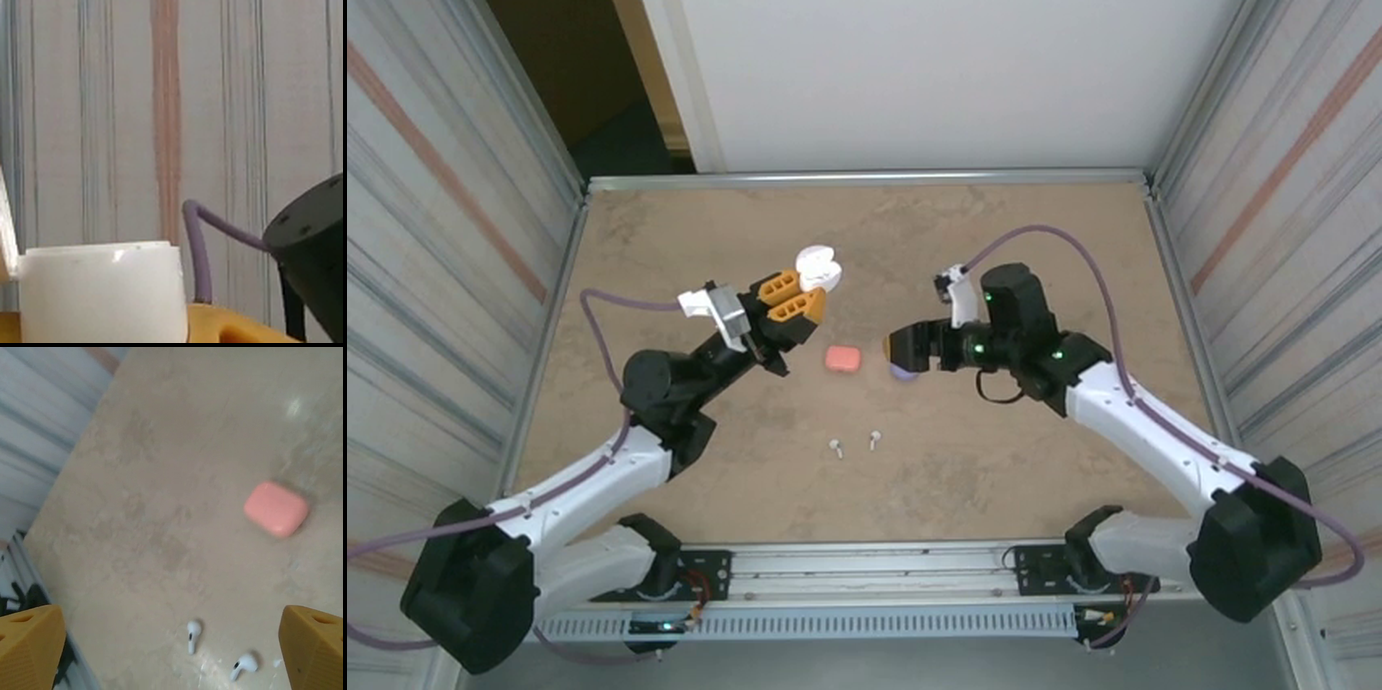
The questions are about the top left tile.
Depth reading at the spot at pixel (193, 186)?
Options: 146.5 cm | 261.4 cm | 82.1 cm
82.1 cm
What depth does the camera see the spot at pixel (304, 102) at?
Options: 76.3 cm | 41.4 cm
76.3 cm
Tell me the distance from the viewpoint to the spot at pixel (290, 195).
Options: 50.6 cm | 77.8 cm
77.8 cm
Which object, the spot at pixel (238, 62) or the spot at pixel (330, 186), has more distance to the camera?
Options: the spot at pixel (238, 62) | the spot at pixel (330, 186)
the spot at pixel (238, 62)
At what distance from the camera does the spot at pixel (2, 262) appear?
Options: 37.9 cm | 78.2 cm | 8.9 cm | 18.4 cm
8.9 cm
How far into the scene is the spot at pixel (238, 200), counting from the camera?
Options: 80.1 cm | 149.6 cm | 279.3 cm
80.1 cm
